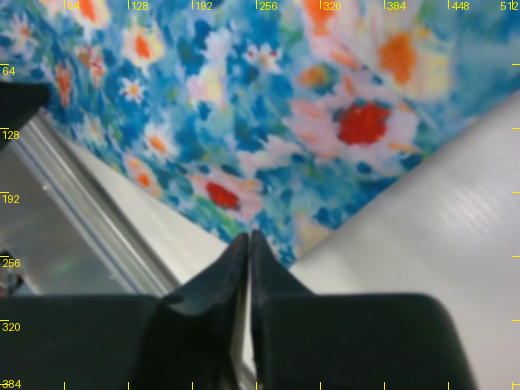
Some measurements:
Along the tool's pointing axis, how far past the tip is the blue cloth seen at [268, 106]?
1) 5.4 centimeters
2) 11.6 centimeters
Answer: 1
